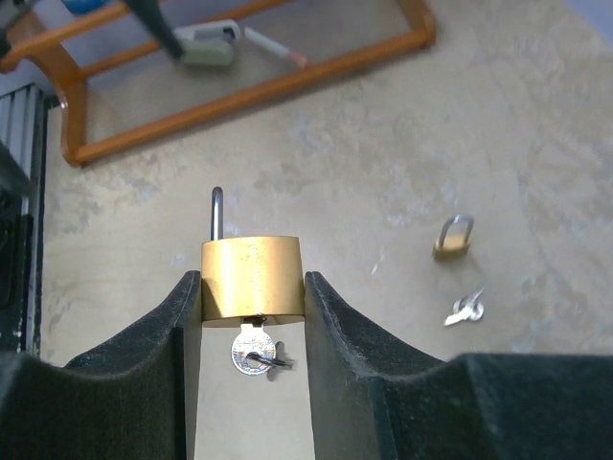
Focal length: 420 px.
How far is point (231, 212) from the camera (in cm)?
48.0
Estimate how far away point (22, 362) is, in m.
0.037
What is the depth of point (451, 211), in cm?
41.1
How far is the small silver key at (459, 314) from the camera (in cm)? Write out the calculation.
Physical size ≈ 3.7 cm
Opposite edges: (443, 324), (480, 303)
Size in pixels = sqrt((480 - 443)^2 + (324 - 303)^2) = 43 px
Distance = focal length * physical size / size in pixels = 420 * 3.7 / 43 = 36.1 cm
